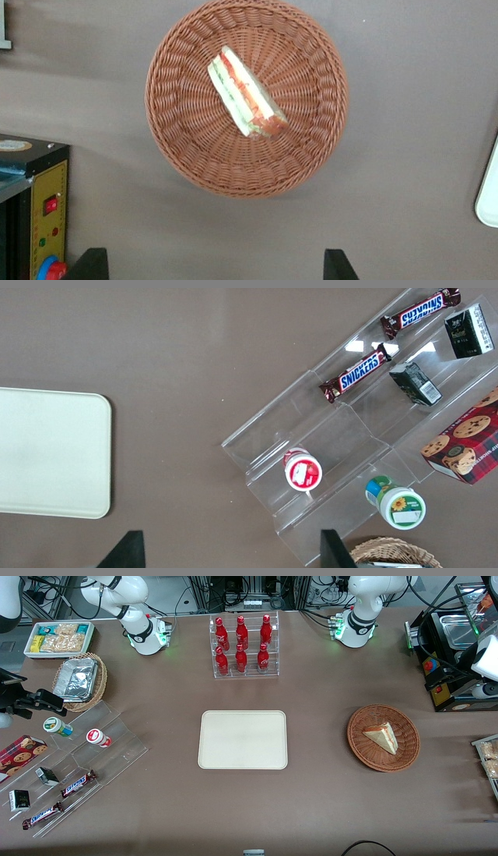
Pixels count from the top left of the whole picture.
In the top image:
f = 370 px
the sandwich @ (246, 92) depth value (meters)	0.480
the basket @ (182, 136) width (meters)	0.290
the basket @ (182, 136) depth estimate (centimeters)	58.1
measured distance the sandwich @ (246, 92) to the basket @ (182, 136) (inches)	6.0
